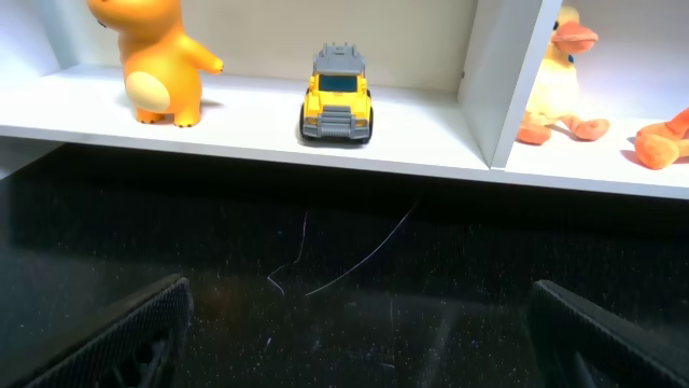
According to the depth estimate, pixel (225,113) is 36cm from the camera.
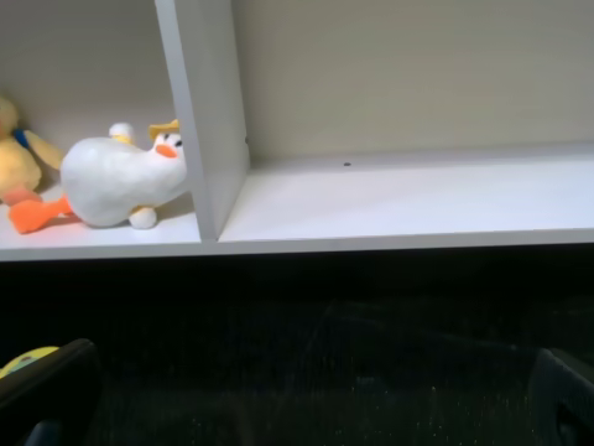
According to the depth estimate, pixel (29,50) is 42cm from the camera.
